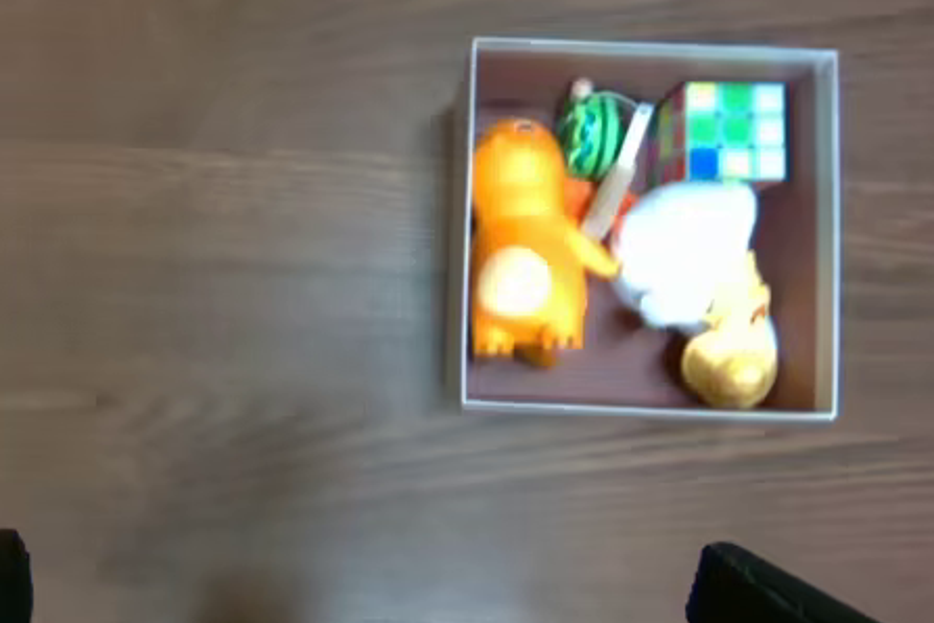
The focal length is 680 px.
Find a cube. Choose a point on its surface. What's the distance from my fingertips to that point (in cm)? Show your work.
Where the fingertips would meet: pixel (360, 565), depth ≈ 9.5 cm
Cube: pixel (719, 143), depth ≈ 38.6 cm
Forward = object depth - fingertip depth = 38.6 - 9.5 = 29.1 cm
Right of the fingertips ≈ 20.3 cm
Down from the fingertips ≈ -13.8 cm
Distance = √(forward² + right² + down²) = √(29.1² + 20.3² + (-13.8)²) = 38.1 cm
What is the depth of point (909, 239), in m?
0.437
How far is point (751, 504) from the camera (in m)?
0.428
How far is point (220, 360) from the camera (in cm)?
43.5
